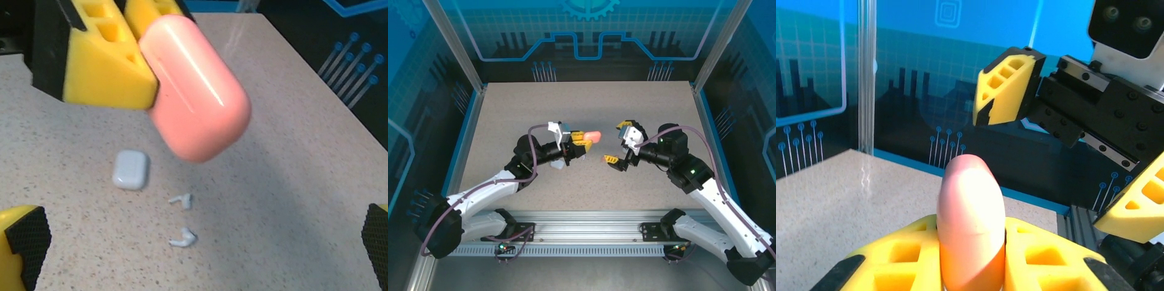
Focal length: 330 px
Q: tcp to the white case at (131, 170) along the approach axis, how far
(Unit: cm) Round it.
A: 28 centimetres
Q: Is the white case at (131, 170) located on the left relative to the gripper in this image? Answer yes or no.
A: Yes
